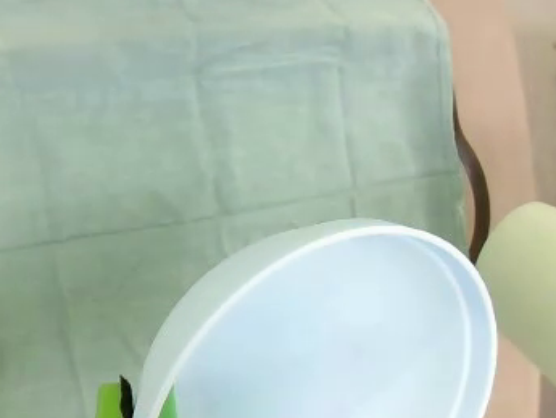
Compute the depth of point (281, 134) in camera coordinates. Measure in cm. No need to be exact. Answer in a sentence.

Measured from the camera, point (281, 134) is 41 cm away.

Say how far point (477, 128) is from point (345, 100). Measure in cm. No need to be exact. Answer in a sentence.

The vector from point (477, 128) to point (345, 100) has a length of 15 cm.

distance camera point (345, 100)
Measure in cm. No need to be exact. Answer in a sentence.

Seen from the camera, point (345, 100) lies at a depth of 43 cm.

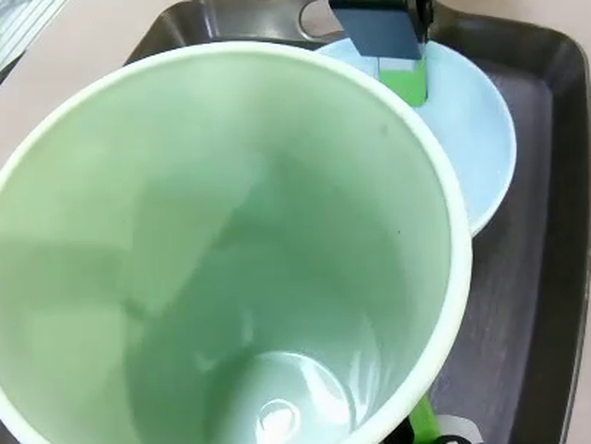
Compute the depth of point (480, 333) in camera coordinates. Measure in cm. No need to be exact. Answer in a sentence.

Measured from the camera, point (480, 333) is 22 cm away.

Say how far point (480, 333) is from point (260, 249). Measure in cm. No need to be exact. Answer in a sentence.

The vector from point (480, 333) to point (260, 249) has a length of 13 cm.

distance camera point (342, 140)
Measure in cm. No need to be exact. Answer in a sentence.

Seen from the camera, point (342, 140) lies at a depth of 11 cm.

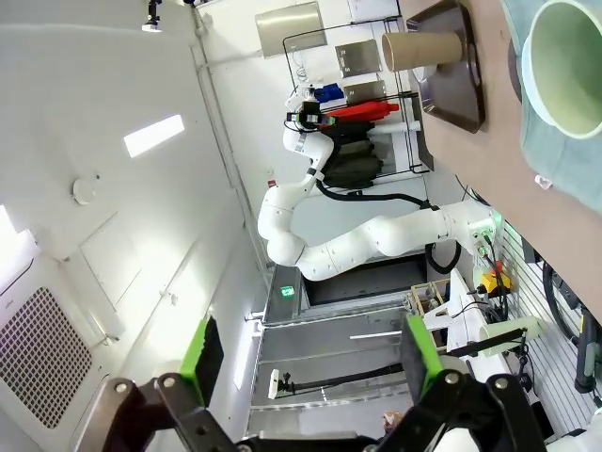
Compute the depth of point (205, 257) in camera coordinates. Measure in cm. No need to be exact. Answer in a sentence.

Measured from the camera, point (205, 257) is 354 cm away.

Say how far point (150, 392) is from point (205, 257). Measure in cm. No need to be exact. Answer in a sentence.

The vector from point (150, 392) to point (205, 257) has a length of 361 cm.

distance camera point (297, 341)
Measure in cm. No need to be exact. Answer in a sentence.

Seen from the camera, point (297, 341) lies at a depth of 386 cm.

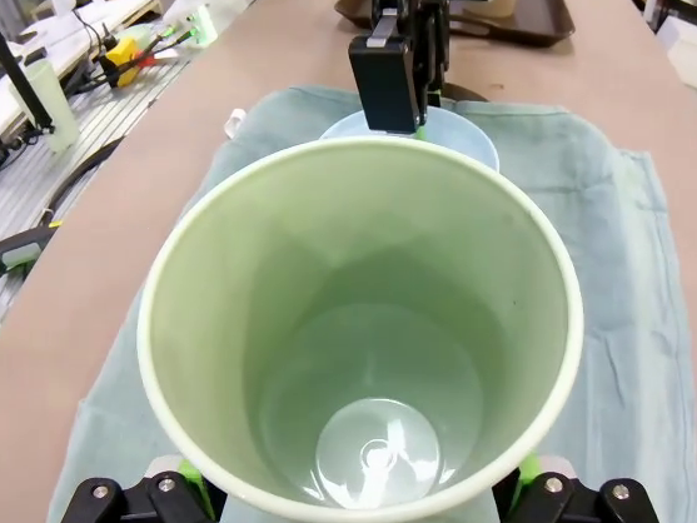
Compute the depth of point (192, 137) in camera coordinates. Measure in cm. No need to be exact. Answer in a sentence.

Measured from the camera, point (192, 137) is 40 cm away.

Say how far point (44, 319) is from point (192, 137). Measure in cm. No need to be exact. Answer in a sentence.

The vector from point (44, 319) to point (192, 137) has a length of 21 cm.

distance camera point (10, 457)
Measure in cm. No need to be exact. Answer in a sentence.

Seen from the camera, point (10, 457) lies at a depth of 23 cm.

